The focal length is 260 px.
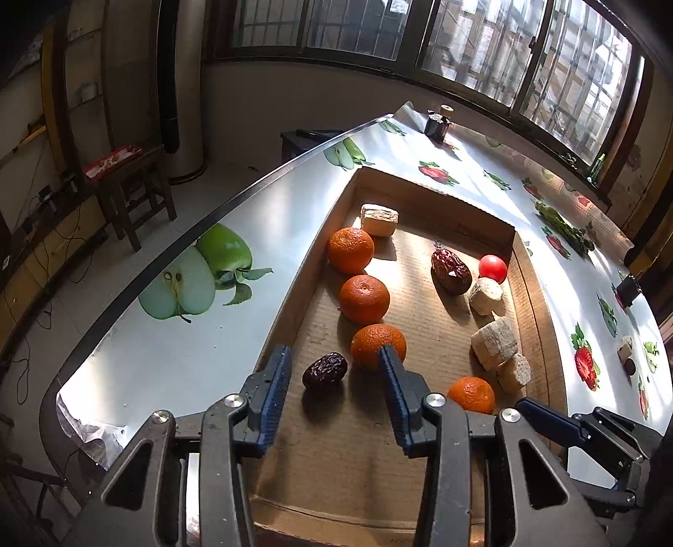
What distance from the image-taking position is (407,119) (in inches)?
21.46

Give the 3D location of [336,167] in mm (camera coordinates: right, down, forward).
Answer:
(1, -142, 296)

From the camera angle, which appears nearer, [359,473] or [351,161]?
[359,473]

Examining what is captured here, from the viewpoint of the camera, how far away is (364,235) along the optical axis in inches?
7.55

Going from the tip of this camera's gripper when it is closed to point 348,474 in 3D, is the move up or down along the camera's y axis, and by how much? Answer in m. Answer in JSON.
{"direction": "down", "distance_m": 0.069}

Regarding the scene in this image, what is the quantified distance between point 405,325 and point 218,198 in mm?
1583

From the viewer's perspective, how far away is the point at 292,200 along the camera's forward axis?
0.235 metres

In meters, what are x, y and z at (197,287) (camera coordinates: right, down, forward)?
(-0.094, 0.003, 0.159)

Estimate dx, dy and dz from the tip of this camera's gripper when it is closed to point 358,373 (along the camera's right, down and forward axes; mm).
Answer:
(15, 21, 22)

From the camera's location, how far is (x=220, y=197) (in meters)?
1.455

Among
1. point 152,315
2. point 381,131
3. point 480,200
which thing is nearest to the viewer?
point 152,315

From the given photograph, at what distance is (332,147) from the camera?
0.303 metres

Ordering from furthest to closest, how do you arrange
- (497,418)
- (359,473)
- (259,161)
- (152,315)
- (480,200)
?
1. (259,161)
2. (480,200)
3. (152,315)
4. (359,473)
5. (497,418)

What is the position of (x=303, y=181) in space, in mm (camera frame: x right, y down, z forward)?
(-33, -104, 252)

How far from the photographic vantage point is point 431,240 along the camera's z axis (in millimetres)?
251

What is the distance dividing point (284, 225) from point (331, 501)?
20.9cm

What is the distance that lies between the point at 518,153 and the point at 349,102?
97.4cm

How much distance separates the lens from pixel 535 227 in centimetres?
35.7

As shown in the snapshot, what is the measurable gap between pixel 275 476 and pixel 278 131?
5.601ft

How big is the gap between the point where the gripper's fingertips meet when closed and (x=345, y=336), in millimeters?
38

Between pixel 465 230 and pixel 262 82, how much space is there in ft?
5.231

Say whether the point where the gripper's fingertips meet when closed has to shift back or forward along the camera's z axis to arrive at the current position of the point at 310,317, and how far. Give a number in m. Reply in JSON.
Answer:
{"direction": "forward", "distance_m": 0.042}

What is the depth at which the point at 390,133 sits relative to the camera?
0.465m

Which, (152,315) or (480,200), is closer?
(152,315)

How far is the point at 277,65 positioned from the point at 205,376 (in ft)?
5.417

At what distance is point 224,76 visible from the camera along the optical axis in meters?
1.188

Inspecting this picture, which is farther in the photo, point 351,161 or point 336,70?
point 336,70
